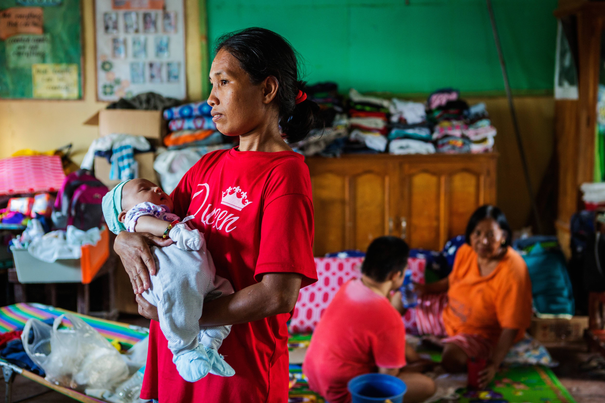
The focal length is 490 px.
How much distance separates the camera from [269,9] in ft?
14.3

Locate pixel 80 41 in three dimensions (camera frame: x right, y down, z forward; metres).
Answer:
(-1.95, -1.40, 4.32)

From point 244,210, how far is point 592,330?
3145mm

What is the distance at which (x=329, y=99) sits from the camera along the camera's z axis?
158 inches

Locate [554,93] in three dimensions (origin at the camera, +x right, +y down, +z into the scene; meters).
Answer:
(2.22, -0.95, 4.34)

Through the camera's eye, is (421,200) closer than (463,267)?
No

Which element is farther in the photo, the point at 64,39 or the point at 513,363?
the point at 64,39

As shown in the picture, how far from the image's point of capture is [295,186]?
1.02 metres

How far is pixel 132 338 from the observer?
2.65 m

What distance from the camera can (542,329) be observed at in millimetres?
3381

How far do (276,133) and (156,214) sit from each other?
1.13ft

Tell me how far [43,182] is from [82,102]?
88 centimetres

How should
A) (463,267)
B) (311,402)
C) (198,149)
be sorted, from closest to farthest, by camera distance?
(311,402), (463,267), (198,149)

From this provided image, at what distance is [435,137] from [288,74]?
306 cm

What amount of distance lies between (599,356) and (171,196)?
3.01m

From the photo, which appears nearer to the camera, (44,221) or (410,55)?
(44,221)

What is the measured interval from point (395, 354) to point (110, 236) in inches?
99.0

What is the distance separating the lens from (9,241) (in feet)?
11.3

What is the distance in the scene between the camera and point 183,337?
1.01 metres

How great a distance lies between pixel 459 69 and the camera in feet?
14.5

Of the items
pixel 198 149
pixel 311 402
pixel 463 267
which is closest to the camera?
pixel 311 402

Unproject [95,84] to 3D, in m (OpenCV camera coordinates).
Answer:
(-1.84, -1.03, 4.38)

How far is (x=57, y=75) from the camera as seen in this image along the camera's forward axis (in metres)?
4.35
